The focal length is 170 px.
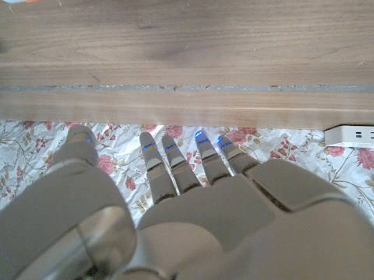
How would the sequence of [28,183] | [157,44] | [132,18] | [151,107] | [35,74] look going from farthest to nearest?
[28,183]
[151,107]
[35,74]
[157,44]
[132,18]

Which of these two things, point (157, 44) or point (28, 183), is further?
point (28, 183)

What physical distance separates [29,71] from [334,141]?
71.1cm

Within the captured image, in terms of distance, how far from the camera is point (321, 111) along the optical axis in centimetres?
38.0

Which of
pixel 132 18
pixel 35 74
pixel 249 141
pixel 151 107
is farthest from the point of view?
pixel 249 141

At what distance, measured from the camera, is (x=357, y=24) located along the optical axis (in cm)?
16.8

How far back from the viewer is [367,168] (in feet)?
1.592

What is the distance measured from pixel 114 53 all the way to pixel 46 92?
250mm

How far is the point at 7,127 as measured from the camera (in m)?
0.694

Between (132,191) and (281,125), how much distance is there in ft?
1.632

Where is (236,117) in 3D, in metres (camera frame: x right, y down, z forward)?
(0.134, -0.054, 0.462)

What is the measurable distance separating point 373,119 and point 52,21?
2.044 feet

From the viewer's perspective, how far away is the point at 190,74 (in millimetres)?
273

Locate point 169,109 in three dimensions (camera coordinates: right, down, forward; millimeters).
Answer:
(-43, -70, 437)

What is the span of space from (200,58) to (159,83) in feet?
0.332

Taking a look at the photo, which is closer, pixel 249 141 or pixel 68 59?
pixel 68 59

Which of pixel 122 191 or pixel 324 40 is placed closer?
pixel 324 40

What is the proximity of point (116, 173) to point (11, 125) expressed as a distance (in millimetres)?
482

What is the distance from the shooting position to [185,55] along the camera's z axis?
23.1cm

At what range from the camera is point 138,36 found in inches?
8.03

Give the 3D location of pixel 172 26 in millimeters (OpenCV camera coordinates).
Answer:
(-15, -110, 186)

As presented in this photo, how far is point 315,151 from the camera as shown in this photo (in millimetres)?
513

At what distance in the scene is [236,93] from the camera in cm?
32.6
